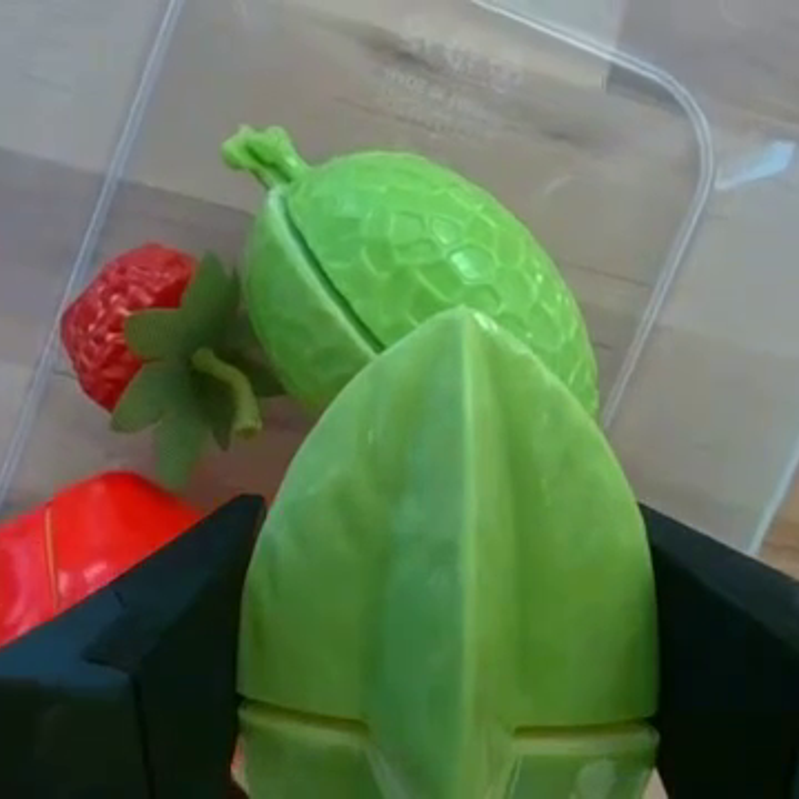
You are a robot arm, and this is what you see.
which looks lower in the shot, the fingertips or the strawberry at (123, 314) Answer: the fingertips
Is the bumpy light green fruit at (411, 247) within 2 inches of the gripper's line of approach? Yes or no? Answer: yes
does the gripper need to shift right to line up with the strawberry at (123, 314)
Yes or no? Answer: no
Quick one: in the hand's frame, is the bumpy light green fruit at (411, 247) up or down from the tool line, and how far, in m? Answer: up 0.040 meters
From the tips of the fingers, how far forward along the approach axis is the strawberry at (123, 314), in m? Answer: 0.021 meters
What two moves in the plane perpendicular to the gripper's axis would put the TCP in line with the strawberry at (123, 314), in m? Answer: left 0.050 meters / up 0.028 meters
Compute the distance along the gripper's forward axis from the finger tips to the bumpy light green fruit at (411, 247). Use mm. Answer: 14 millimeters
